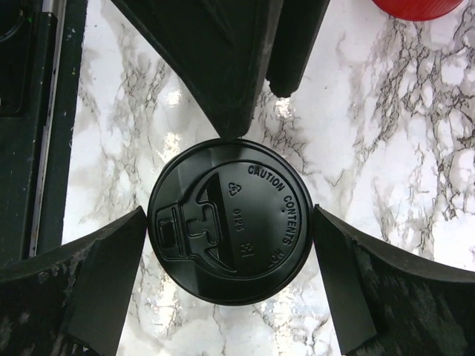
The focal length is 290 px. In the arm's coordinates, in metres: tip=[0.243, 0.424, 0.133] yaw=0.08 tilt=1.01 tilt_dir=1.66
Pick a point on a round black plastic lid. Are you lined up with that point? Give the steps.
Round black plastic lid: at (230, 205)
Spot straight below the gripper: (227, 218)
Error right in the picture ≈ 0.002 m
Error up in the picture ≈ 0.007 m
Picture right, in the arm's axes = (cos(yaw), sin(yaw)) = (cos(0.08), sin(0.08)) = (0.997, 0.080)
Picture up, in the arm's axes = (-sin(yaw), cos(yaw)) = (-0.080, 0.997)
Move = error right × picture right + error up × picture up = 0.002 × (0.997, 0.080) + 0.007 × (-0.080, 0.997) = (0.001, 0.007) m
New position = tip + move = (0.243, 0.424) + (0.001, 0.007) = (0.244, 0.431) m
Length of the move = √(0.001² + 0.007²) = 0.007 m
Lined up (within 0.02 m)? 0.007 < 0.02, so yes
